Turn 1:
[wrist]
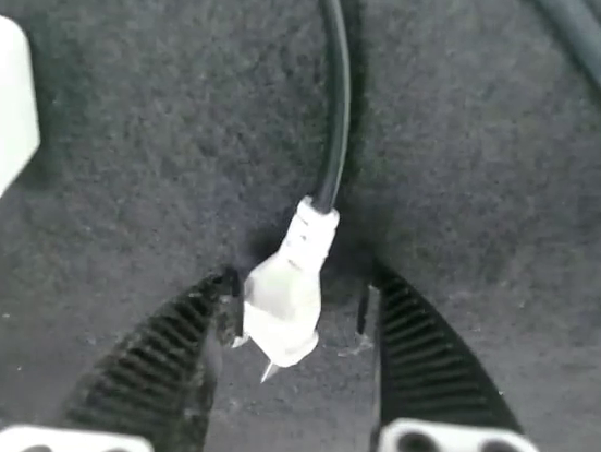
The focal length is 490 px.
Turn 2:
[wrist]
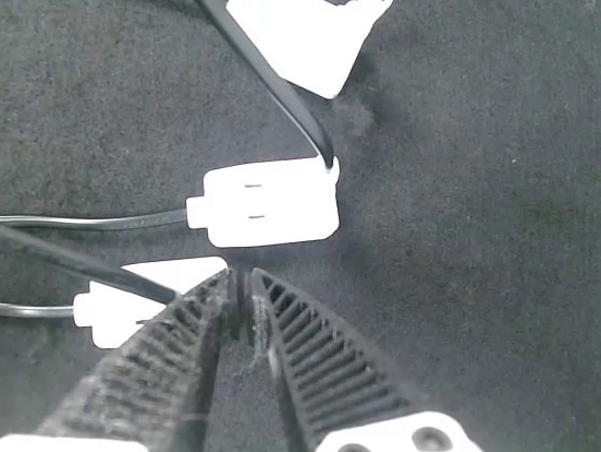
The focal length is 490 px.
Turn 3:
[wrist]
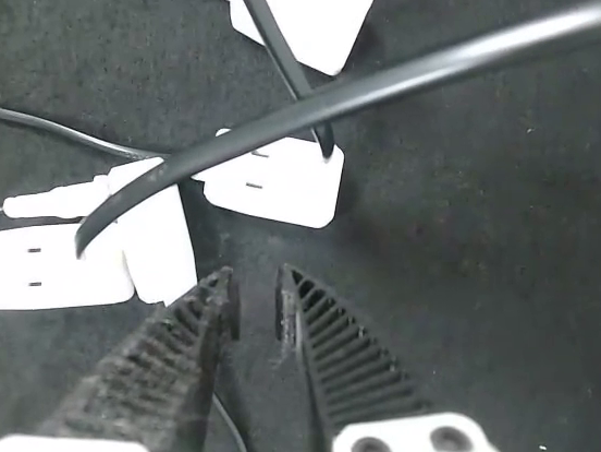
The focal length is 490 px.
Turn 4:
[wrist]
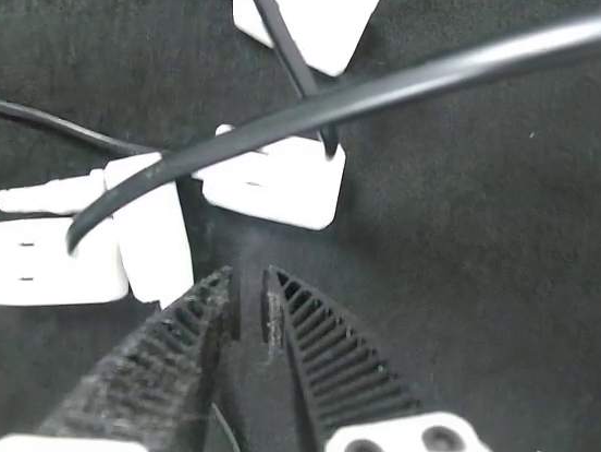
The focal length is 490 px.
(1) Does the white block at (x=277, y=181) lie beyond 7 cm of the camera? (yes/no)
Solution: Yes
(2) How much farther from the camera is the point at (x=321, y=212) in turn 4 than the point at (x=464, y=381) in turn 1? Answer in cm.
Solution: 7.9 cm
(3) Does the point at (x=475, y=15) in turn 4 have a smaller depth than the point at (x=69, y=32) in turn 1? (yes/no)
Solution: No
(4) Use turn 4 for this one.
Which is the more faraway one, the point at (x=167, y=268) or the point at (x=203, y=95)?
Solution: The point at (x=203, y=95)
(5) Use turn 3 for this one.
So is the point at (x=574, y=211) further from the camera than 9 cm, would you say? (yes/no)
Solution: Yes
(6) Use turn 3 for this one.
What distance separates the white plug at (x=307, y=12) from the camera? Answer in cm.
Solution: ~17.1 cm
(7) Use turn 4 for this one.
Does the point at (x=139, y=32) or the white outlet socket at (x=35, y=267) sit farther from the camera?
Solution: The point at (x=139, y=32)
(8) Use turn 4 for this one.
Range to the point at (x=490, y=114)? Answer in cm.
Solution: ~19.8 cm
